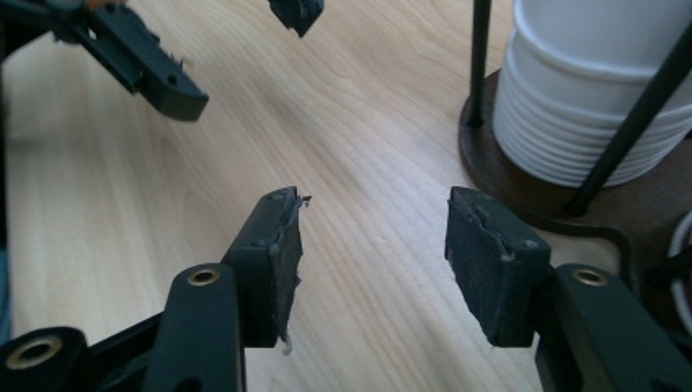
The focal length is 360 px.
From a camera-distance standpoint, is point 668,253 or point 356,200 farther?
point 356,200

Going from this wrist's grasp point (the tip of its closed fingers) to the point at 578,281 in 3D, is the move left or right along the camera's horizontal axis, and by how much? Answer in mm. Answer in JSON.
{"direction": "right", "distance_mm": 34}

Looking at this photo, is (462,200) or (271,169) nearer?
(462,200)

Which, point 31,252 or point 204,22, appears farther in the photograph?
point 204,22

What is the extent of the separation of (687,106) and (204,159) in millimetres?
241

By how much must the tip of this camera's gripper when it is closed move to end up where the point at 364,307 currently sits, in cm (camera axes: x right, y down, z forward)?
(0.0, 4.6, 5.5)

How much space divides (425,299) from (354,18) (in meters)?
0.218

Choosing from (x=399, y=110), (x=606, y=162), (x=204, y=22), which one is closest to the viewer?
(x=606, y=162)

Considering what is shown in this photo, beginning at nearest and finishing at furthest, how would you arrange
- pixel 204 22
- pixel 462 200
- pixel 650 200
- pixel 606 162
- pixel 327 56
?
pixel 462 200
pixel 606 162
pixel 650 200
pixel 327 56
pixel 204 22

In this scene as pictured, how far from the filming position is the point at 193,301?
0.062 meters

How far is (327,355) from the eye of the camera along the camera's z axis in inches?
6.34

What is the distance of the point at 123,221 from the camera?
0.229 m

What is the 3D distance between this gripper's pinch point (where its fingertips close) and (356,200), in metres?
0.084

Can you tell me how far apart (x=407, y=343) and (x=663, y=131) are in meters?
0.125

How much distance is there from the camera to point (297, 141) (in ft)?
0.746

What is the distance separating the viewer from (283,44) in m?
0.279

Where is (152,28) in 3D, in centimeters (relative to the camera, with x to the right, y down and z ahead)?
(-18.5, -16.1, 33.9)

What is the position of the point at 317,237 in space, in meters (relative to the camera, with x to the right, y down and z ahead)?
(-0.015, 0.023, 0.191)

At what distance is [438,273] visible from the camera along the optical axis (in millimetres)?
167

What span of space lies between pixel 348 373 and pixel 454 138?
13.4cm

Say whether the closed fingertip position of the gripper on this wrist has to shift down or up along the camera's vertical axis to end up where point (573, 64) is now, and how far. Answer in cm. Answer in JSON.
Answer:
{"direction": "up", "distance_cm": 5.0}

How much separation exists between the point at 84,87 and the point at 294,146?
0.232 meters

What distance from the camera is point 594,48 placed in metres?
0.110

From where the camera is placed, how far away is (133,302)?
0.650 ft

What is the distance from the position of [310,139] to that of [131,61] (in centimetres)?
12.1

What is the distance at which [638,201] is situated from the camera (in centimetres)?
15.0

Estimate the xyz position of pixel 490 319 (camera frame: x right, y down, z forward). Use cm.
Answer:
(3.2, 2.7, 7.7)
